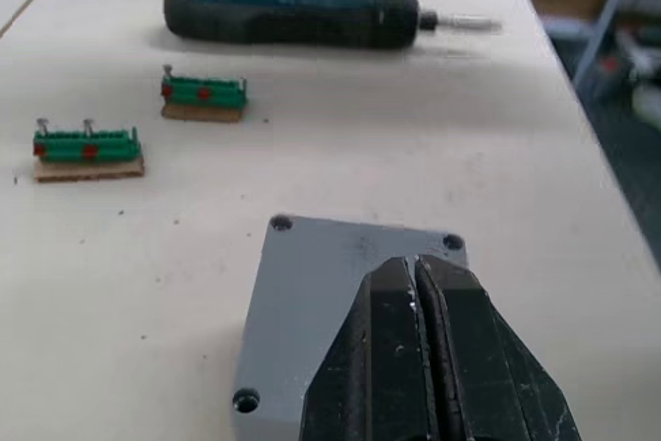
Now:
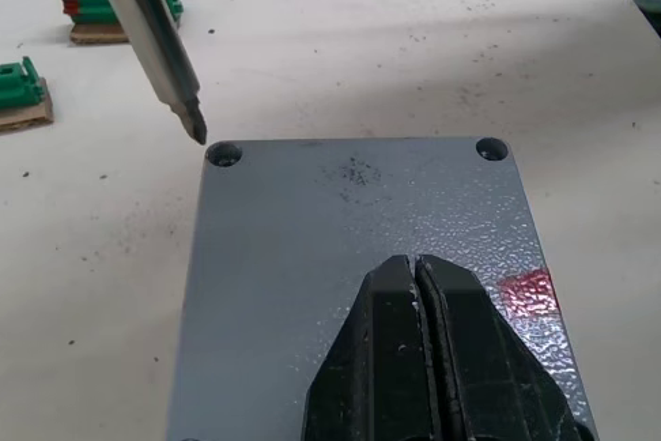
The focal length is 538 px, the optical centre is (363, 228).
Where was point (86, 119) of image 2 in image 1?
[167, 176]
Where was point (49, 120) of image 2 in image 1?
[141, 174]
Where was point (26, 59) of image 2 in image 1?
[134, 128]
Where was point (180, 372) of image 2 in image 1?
[239, 351]
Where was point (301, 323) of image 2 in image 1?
[314, 333]
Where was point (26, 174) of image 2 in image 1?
[121, 212]
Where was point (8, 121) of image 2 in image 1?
[112, 171]
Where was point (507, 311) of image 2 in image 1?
hidden
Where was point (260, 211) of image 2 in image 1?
[297, 263]
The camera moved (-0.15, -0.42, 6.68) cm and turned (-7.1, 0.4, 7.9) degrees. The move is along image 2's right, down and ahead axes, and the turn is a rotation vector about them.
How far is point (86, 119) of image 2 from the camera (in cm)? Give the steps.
Same point in image 1: (167, 176)
Lens distortion: small
Without the rotation = (167, 176) rotated by (7.1, -0.4, -7.9) degrees = (149, 136)
Shift in x = 149 - 86 = 63 px
Pixels from centre = 149 - 363 = -214 px
Depth = (focal length · move right - pixels from centre · move ahead) / shift = (538 · (-0.15) - (-214) · 6.68) / 63 = (-80.7 - (-1429.52)) / 63 = 1348.82 / 63 = 21.4 cm
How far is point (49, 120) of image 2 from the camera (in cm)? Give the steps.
Same point in image 1: (141, 174)
Lens distortion: small
Without the rotation = (141, 174) rotated by (7.1, -0.4, -7.9) degrees = (123, 138)
Shift in x = 123 - 49 = 74 px
Pixels from centre = 123 - 363 = -240 px
Depth = (focal length · move right - pixels from centre · move ahead) / shift = (538 · (-0.15) - (-240) · 6.68) / 74 = (-80.7 - (-1603.2)) / 74 = 1522.5 / 74 = 20.6 cm
